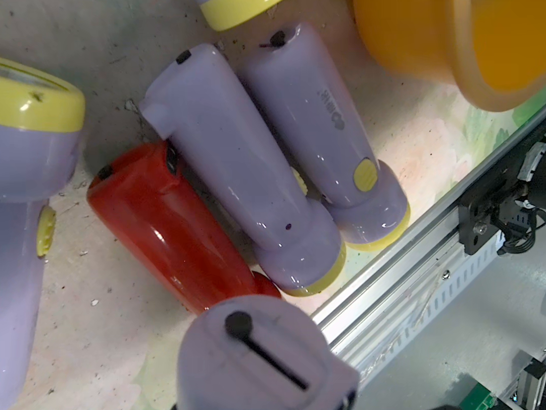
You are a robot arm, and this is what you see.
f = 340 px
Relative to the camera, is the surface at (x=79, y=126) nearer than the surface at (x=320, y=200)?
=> yes
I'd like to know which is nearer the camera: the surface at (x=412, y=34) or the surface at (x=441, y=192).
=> surface at (x=412, y=34)
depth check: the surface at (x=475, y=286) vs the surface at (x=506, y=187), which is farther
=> surface at (x=475, y=286)
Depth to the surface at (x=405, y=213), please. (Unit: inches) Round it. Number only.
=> 7
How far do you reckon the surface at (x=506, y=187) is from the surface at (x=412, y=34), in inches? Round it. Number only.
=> 9
